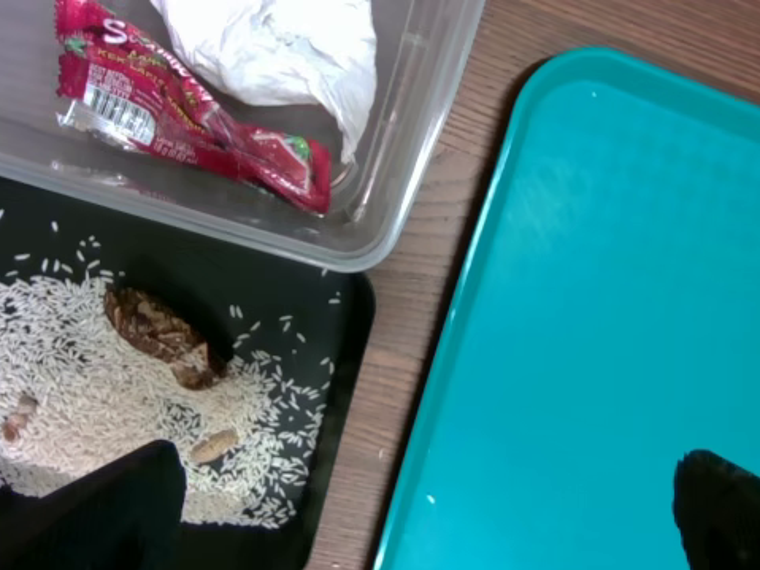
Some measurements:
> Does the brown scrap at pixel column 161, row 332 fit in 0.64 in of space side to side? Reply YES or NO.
NO
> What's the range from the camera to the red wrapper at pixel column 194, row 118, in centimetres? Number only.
23.0
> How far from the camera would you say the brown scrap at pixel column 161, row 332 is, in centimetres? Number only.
26.1
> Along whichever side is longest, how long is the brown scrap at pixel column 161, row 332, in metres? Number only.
0.072
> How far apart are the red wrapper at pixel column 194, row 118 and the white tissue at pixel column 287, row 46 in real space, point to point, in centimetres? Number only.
5.5
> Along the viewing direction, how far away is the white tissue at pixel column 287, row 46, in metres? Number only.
0.241
